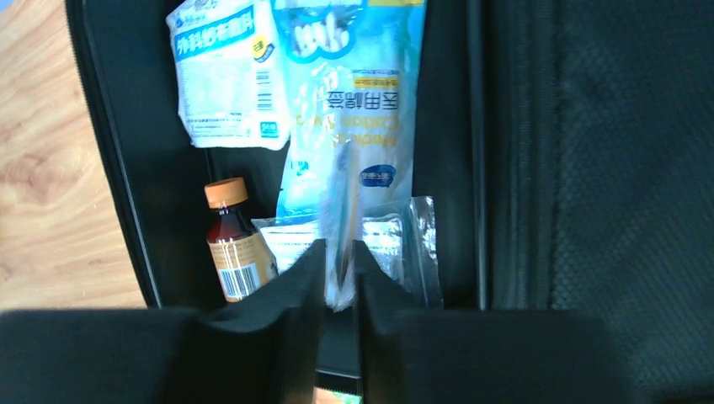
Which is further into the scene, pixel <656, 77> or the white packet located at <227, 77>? the white packet located at <227, 77>
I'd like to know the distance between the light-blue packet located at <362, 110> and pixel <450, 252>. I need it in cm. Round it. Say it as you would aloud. eleven centimetres
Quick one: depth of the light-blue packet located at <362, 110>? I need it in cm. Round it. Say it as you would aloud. twenty-one centimetres
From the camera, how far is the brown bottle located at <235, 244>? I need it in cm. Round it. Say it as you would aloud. twenty-six centimetres
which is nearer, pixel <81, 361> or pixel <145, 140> pixel <81, 361>
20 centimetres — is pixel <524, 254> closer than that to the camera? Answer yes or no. yes
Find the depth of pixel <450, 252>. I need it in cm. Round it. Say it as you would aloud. twenty-four centimetres
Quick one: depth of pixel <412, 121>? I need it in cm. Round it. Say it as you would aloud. twenty-two centimetres
